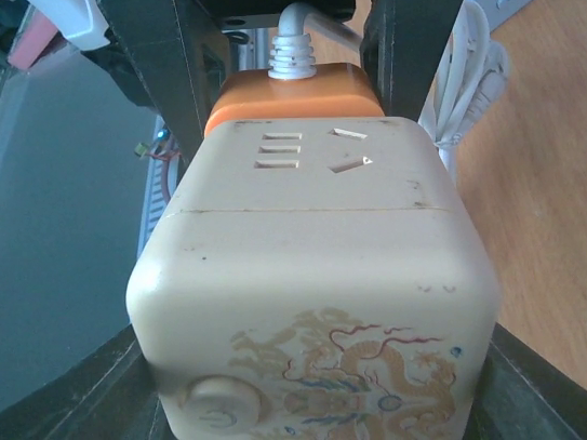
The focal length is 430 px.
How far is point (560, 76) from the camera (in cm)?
31.3
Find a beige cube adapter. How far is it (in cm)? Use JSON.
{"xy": [314, 294], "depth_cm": 6.1}
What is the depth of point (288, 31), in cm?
12.0
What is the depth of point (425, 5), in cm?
10.6
